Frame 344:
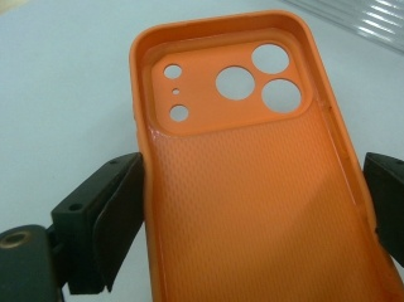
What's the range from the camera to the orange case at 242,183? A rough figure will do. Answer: Approx. 9 cm
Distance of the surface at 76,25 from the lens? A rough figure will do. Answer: Approx. 26 cm
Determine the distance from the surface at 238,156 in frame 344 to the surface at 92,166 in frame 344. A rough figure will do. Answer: Approx. 12 cm
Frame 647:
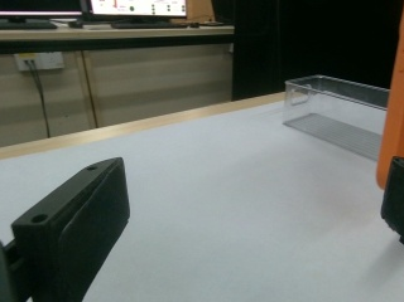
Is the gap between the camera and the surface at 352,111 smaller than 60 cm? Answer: Yes
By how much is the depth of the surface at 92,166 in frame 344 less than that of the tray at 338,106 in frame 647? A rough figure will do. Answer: 19 cm
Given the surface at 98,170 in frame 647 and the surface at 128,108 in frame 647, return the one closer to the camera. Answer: The surface at 98,170 in frame 647
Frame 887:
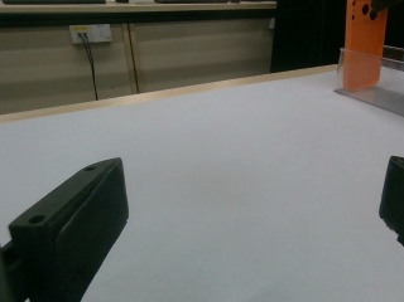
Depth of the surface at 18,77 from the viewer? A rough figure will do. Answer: Approx. 127 cm
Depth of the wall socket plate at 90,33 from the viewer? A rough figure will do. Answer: Approx. 130 cm
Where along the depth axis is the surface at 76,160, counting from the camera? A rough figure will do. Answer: Approx. 30 cm
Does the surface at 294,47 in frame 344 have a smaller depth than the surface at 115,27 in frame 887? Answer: Yes
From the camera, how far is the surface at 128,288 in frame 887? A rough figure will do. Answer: Approx. 17 cm
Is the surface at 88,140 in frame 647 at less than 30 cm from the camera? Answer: No
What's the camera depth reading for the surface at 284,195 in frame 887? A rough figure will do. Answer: Approx. 24 cm
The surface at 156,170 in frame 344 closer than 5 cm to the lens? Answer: No
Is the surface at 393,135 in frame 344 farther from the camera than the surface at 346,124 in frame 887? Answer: No
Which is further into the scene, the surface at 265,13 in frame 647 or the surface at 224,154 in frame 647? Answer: The surface at 265,13 in frame 647
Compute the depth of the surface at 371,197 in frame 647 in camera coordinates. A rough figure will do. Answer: Approx. 28 cm
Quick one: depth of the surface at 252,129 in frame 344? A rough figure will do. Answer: Approx. 10 cm
